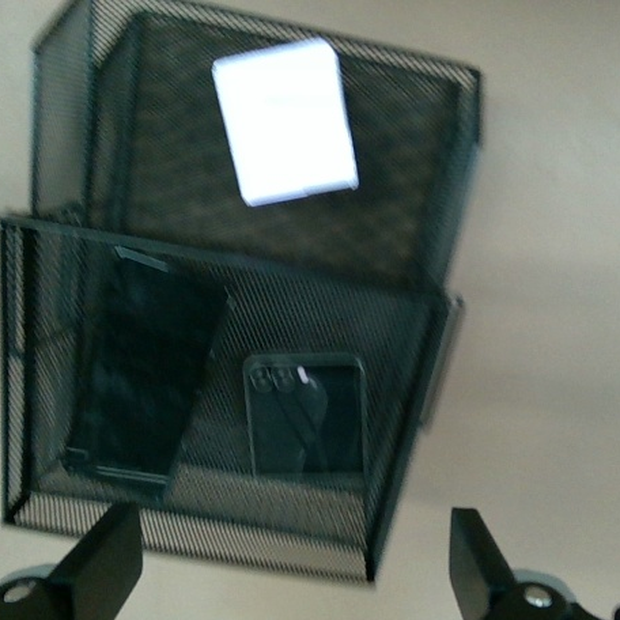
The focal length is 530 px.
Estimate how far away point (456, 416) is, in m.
0.48
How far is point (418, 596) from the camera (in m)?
0.54
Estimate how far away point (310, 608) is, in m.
0.55
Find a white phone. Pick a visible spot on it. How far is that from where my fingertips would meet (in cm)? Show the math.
Where the fingertips would meet: at (300, 519), depth ≈ 16.4 cm
White phone: at (287, 121), depth ≈ 39.6 cm
Ahead = object depth - fingertip depth = 39.6 - 16.4 = 23.2 cm
Right of the fingertips ≈ -2.5 cm
Down from the fingertips ≈ -21.6 cm
Straight-line distance = √(ahead² + right² + down²) = √(23.2² + (-2.5)² + (-21.6)²) = 31.8 cm
